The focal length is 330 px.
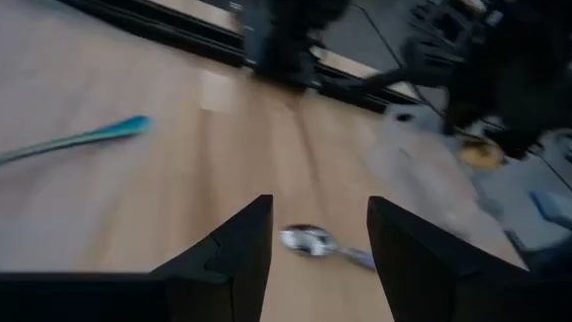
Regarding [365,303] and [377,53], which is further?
[377,53]

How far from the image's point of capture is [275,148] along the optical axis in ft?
1.309

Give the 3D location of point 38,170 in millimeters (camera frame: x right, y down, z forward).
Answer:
(-191, 7, 256)

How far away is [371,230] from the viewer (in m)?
0.101

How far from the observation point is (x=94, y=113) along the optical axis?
0.315 meters

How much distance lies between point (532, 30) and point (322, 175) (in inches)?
9.71

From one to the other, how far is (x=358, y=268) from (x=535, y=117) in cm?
20.7

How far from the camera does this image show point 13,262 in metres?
0.210

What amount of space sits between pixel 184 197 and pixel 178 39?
0.257 metres

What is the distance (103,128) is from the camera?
0.308 meters

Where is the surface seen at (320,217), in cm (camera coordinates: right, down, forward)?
(3.8, 6.0, 35.3)

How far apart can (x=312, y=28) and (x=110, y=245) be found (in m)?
0.374

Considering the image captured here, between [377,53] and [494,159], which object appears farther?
[377,53]

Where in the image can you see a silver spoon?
[309, 240]

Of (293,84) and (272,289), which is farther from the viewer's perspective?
(293,84)

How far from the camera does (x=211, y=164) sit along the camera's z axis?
33.8 centimetres

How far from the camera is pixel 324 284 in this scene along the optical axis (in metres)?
0.299

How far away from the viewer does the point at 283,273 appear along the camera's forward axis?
0.947 feet
